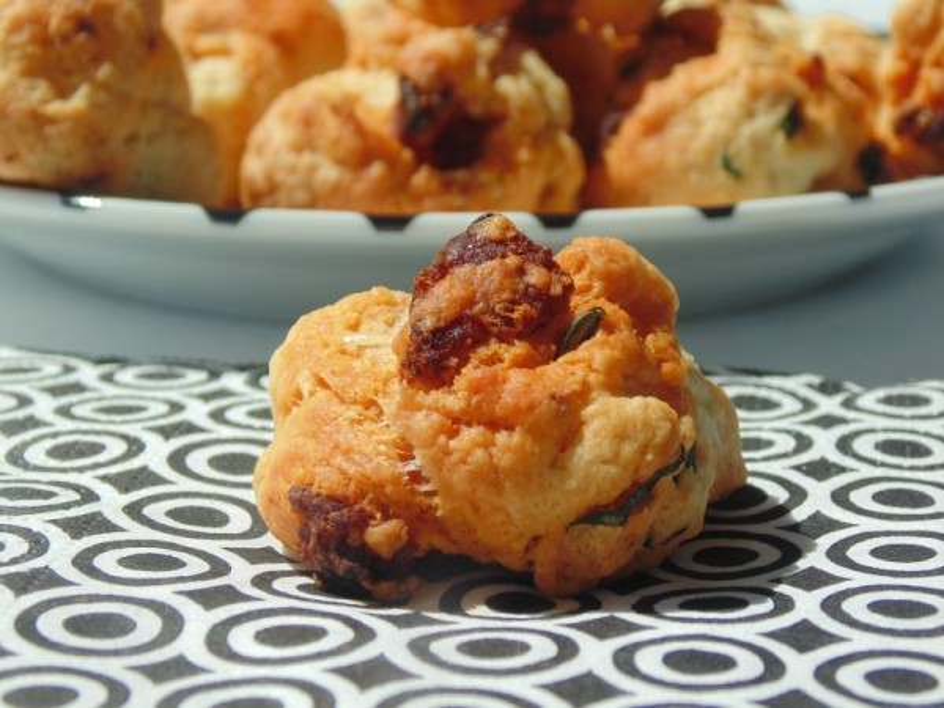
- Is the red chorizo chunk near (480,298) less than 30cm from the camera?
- yes
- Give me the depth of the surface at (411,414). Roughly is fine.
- Its depth is about 23cm.
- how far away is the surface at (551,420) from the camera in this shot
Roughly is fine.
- Looks like 23cm.
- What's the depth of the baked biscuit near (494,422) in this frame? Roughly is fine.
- 23cm or so.
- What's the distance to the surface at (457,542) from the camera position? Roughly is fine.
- It's 23cm away.
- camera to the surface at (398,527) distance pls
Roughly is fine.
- Around 23cm.
